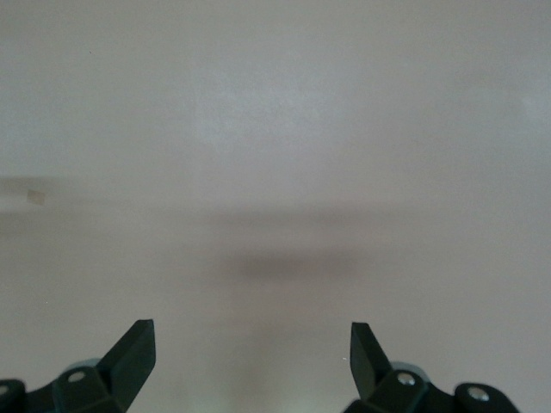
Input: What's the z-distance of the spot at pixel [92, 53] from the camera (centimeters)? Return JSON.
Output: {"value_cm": 53.5}
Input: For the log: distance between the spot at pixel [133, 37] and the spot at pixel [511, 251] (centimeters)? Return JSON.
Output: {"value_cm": 74.5}
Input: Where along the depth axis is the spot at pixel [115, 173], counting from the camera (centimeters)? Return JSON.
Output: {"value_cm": 56.7}
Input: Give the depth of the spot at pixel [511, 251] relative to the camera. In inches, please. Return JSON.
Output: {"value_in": 23.4}
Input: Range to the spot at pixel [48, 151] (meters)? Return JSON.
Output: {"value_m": 0.560}
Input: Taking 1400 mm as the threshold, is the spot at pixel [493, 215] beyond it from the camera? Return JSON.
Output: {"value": false}
